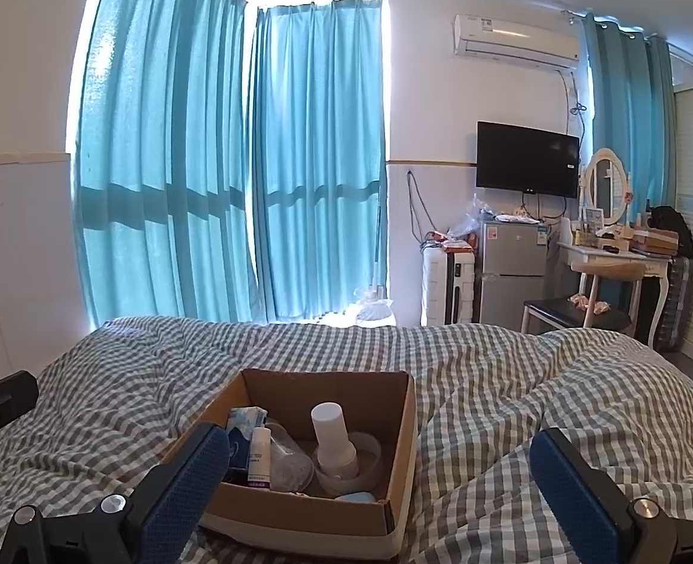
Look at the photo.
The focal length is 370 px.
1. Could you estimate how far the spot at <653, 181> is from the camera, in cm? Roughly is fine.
Around 200 centimetres
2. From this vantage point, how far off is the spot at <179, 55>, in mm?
Around 1402 millimetres
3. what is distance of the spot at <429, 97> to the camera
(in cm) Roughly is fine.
Around 218 centimetres
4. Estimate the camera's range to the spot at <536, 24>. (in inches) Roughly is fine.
Around 75 inches
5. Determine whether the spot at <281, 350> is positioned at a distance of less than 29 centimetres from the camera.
No
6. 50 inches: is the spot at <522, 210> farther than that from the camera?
Yes
